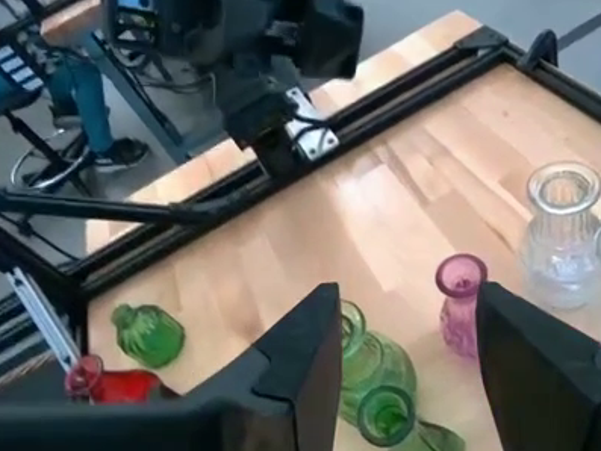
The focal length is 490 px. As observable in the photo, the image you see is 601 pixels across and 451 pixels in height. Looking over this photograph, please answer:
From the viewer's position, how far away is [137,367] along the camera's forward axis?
63.5cm

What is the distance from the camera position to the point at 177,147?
2148mm

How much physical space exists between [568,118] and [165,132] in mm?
1775

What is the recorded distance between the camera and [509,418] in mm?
86

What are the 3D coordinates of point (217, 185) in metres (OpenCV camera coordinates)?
(-0.123, -0.060, 0.755)

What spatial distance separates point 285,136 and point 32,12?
5.007ft

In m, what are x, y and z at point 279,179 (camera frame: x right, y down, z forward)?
(-0.029, -0.067, 0.718)

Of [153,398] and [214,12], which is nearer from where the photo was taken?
[214,12]

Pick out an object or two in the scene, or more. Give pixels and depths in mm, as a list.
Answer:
- pink vase [459, 303]: 363 mm
- green vases [371, 363]: 341 mm

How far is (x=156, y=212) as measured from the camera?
0.689m

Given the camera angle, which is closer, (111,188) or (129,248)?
(129,248)

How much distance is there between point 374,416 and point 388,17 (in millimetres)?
2494

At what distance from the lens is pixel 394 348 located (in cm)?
37.2

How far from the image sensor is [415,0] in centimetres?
247.7

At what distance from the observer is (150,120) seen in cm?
206.6

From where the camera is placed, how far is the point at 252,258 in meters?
0.662

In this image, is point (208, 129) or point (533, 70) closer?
point (533, 70)

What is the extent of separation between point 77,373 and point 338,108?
502 mm
